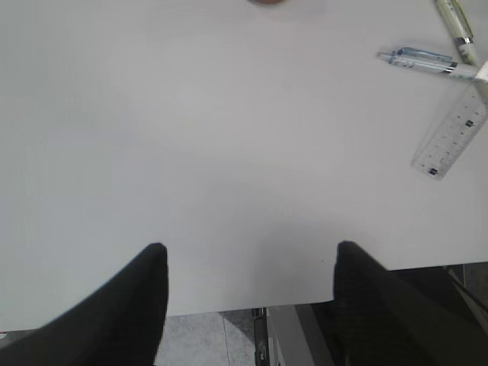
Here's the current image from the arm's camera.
Which side should I shove the blue pen at (427, 62) from, right or left, so it slides out of the frame across the closer side edge? Answer: left
If arms enter from the left and right edges of the photo and the nearer arm always does the grasp, should the left arm take the pale pen at (455, 19)? Answer: no
Would the NumPy slice img[:, img.shape[1] // 2:] include the blue pen at (427, 62)? Answer: yes
